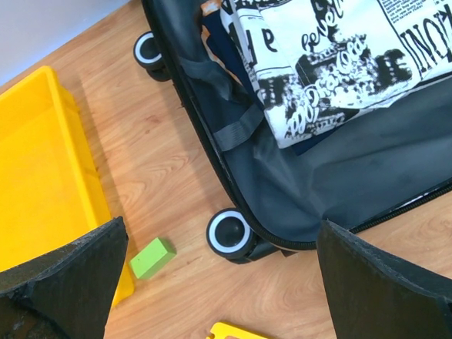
Seen from in front of a backlit sign showing this photo, does the small green block near column 156, row 254 appear to the left or right of the luggage? -> left
Turn the image upside down: which of the luggage or the black wheel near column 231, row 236 would now appear higher? -> the black wheel
During a left-to-right gripper sweep in the camera's view, is the luggage reached before or after the gripper's present spot? -> after
To make the small green block near column 156, row 254's bounding box enclose the black wheel as well, do you extend it on the right or left side? -> right
